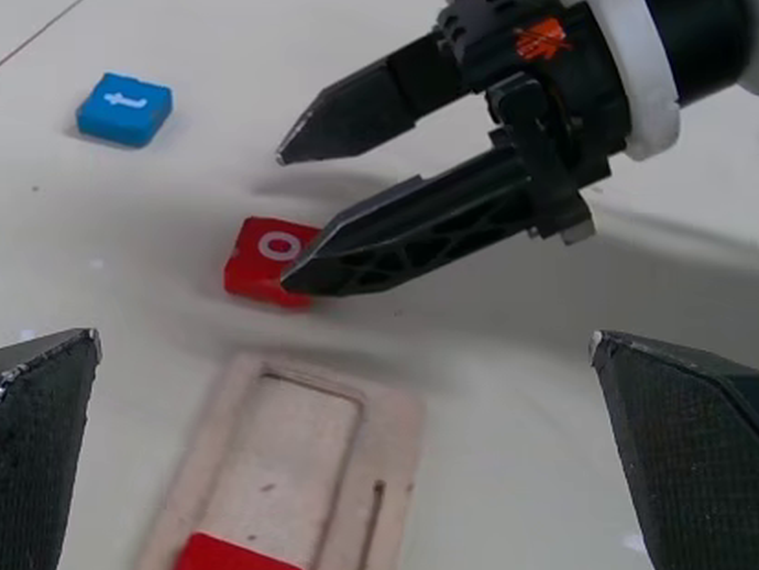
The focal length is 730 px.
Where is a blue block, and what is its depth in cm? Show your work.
Position in the image: (123, 112)
Edge pixels: (87, 100), (164, 121)
Size in pixels = sqrt((164 - 87)^2 + (121 - 100)^2) = 80 px
Physical size ≈ 3.2 cm
Distance = focal length * physical size / size in pixels = 730 * 3.2 / 80 = 29.2 cm
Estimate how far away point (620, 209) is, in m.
0.27
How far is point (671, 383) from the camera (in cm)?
8.2
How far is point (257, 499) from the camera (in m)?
0.19
